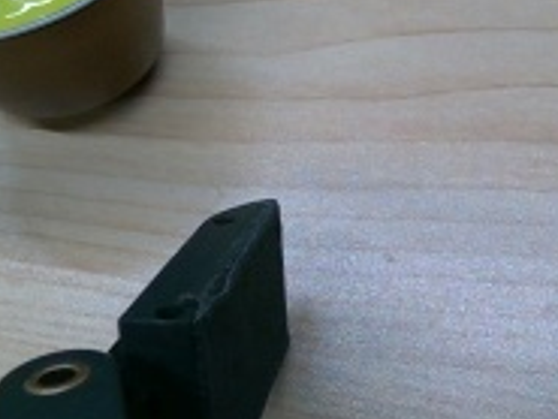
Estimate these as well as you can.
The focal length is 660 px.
1. what is distance between point (547, 384) and point (230, 34)
A. 0.181 meters B. 0.096 meters
B
2. How far off is point (230, 34) from whoever took this picture?
A. 0.145 meters B. 0.085 meters
A
3. does the camera sit more than 0.2 meters from point (55, 375)
A. Yes B. No
B
4. Given point (547, 384) and point (91, 381), return the one closer to the camera.
A. point (547, 384) B. point (91, 381)
B
5. Which has more distance from the camera: point (423, 360) or point (236, 137)?
A. point (423, 360) B. point (236, 137)
B
6. Range to point (499, 176)?
A. 0.173 meters B. 0.116 meters
B
